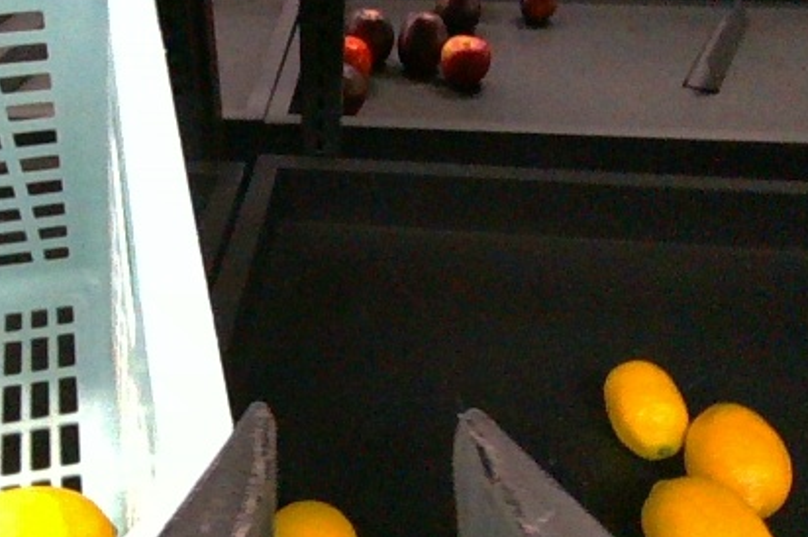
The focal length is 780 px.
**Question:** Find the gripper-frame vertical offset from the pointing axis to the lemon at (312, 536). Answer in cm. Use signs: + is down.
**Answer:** 32.5

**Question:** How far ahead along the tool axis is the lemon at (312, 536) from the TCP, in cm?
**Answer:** 26.1

